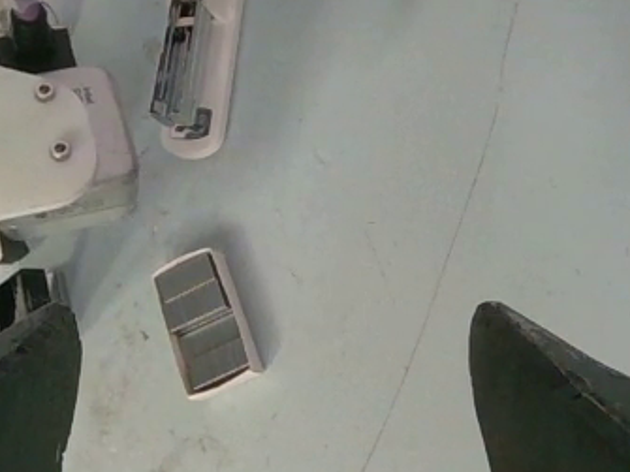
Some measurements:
1. Seen from the camera, which is farther off, point [119, 320] or point [576, 433]?
point [119, 320]
2. Seen from the camera, which is farther off, point [499, 318] or point [362, 211]?
point [362, 211]
3. Seen from the camera, which is farther off, point [501, 363] or point [531, 104]?
point [531, 104]
4. Taking depth into account, what's the distance between point [501, 363] and point [499, 318]?
0.8 cm
5. What depth would a depth sensor at the camera report for point [324, 177]?
33.7 cm
